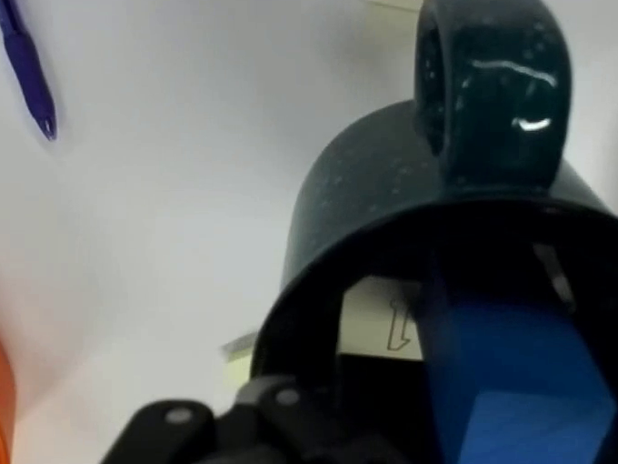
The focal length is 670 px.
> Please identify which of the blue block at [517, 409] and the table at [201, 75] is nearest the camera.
The blue block.
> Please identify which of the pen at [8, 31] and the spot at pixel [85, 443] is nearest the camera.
The pen at [8, 31].
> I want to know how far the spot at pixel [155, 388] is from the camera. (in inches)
Approximately 14 in.
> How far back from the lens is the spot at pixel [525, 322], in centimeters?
Approximately 14 cm.
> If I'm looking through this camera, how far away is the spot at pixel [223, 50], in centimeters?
Approximately 30 cm.
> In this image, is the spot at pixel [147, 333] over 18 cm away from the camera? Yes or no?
Yes.
